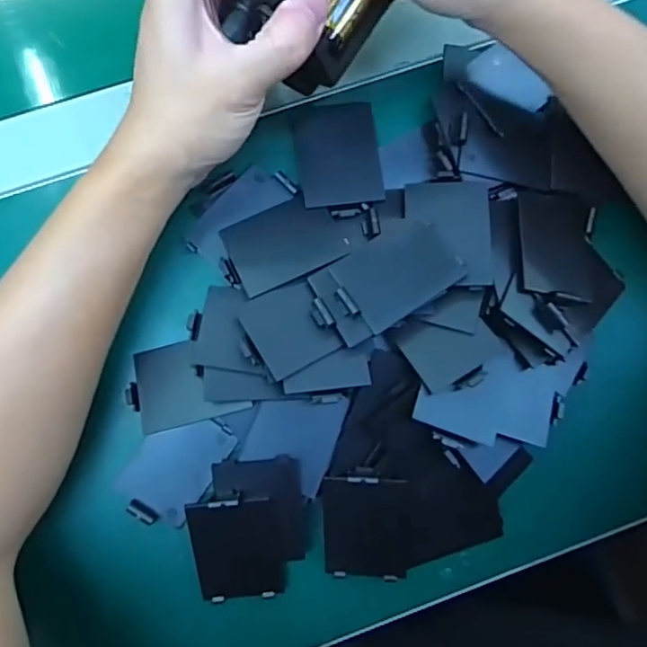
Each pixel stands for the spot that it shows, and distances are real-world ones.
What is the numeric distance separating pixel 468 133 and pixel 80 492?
0.290m

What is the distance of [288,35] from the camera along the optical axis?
0.215 metres

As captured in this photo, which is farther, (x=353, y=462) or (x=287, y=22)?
(x=353, y=462)

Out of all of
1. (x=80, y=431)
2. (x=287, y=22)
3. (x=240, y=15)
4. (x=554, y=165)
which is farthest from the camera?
(x=554, y=165)

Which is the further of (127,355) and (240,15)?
(127,355)

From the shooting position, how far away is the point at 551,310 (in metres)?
0.290

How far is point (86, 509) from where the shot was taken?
0.297 meters

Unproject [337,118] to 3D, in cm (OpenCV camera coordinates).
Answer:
(0.8, -12.0, 32.1)

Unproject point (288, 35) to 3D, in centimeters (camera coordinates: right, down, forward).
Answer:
(-1.4, -11.3, 21.5)

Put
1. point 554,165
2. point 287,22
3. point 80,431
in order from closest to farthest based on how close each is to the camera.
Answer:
point 287,22 < point 80,431 < point 554,165

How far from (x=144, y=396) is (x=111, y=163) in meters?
0.119

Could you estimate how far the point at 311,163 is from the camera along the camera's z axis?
31.5 centimetres

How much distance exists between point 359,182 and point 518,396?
148 mm

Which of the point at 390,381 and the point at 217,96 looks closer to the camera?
the point at 217,96

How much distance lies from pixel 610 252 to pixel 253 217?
21.0 cm

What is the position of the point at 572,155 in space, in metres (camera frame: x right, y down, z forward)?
(0.144, -0.097, 0.318)

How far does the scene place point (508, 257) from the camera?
0.985ft

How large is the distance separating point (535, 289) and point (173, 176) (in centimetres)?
19.5

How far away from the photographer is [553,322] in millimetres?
295

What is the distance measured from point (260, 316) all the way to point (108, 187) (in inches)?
3.78

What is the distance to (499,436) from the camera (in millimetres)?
293

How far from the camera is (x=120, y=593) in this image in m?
0.296

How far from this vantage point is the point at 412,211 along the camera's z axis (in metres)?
0.305
